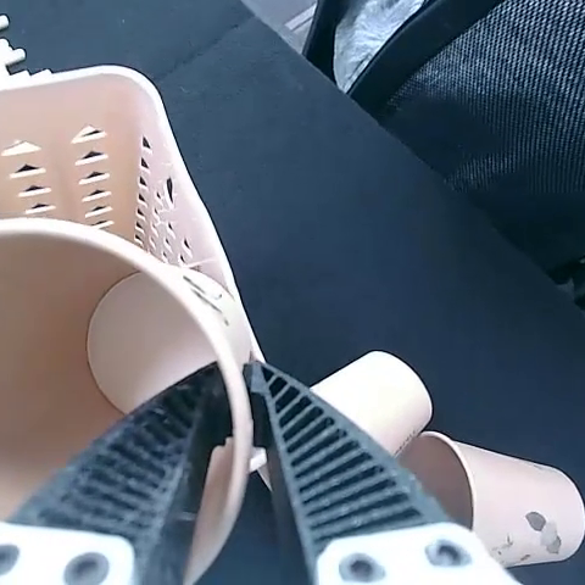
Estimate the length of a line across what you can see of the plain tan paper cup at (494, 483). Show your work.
True span ≈ 9.9 cm
Edge pixels: (441, 434), (571, 554)
Apparent span = √((571 - 441)² + (554 - 434)²) = 177 px
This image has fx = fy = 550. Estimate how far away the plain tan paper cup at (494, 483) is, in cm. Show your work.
Distance = focal length · true span / apparent span = 550 · 9.9 / 177 = 30.8 cm
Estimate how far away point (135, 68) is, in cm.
38.1
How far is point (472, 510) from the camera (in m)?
0.274
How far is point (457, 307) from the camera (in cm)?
37.9
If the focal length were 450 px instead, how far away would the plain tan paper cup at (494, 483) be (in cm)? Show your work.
Distance = focal length · true span / apparent span = 450 · 9.9 / 177 = 25.2 cm
